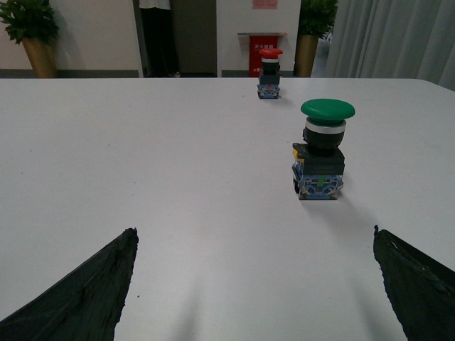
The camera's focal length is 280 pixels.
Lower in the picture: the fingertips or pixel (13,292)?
In the picture, pixel (13,292) appears lower than the fingertips.
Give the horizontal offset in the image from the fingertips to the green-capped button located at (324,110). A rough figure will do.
Just about 6 cm right.
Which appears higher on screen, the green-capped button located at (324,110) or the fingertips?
The green-capped button located at (324,110) is higher in the camera image.
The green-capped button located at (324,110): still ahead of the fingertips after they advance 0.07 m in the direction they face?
Yep.
